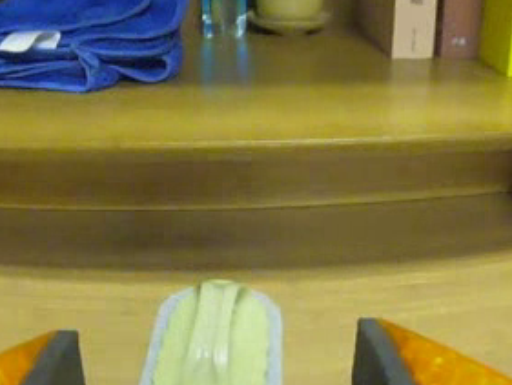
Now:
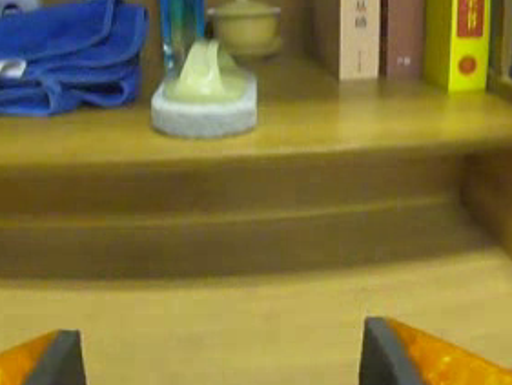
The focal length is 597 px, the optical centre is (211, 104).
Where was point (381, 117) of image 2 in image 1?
[435, 103]
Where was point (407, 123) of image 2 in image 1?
[462, 111]
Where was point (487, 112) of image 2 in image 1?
out of view
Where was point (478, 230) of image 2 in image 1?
out of view
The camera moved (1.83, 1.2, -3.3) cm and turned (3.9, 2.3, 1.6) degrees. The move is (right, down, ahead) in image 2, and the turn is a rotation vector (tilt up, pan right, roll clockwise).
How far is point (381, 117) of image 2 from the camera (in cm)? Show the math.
Same point in image 1: (435, 103)
Lens distortion: too large to triangulate
Depth by eye ≈ 44.4 cm
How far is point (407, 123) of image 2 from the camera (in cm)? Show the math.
Same point in image 1: (462, 111)
Lens distortion: too large to triangulate
Depth by eye ≈ 42.6 cm
